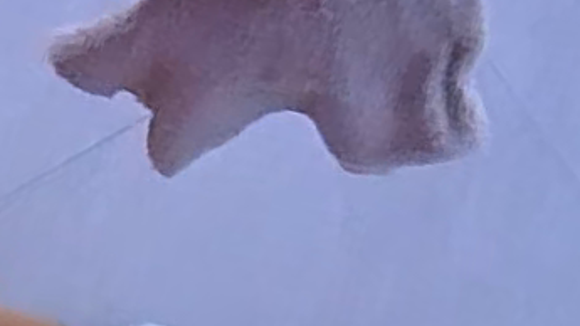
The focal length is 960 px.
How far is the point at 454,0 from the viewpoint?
15.97 inches

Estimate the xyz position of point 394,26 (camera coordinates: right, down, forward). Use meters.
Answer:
(0.044, -0.058, 0.408)

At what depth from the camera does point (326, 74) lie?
414 millimetres

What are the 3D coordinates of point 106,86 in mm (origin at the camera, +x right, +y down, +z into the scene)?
(-89, -37, 471)

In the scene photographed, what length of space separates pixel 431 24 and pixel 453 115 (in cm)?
4.4

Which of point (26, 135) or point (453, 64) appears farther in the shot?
point (26, 135)

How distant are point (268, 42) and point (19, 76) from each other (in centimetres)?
94.8

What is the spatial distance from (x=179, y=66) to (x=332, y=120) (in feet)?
0.244

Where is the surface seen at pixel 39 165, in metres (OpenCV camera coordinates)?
(-0.340, 0.003, 1.320)

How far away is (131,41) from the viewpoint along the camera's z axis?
440mm

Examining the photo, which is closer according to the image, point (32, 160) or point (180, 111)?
point (180, 111)

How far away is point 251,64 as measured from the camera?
0.424 m

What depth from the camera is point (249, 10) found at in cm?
41.2

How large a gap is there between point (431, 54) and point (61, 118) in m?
0.975

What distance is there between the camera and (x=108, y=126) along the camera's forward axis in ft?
4.359

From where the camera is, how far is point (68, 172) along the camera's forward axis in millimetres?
1342

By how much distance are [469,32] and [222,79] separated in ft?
0.368

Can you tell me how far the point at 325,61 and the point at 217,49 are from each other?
5.0cm

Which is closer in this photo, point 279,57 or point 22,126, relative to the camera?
point 279,57

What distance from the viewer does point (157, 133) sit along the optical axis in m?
0.493

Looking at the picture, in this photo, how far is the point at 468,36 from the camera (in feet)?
1.361

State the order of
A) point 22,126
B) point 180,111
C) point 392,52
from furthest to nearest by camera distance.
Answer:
point 22,126 > point 180,111 > point 392,52

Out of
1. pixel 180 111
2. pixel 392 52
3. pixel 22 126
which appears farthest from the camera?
pixel 22 126
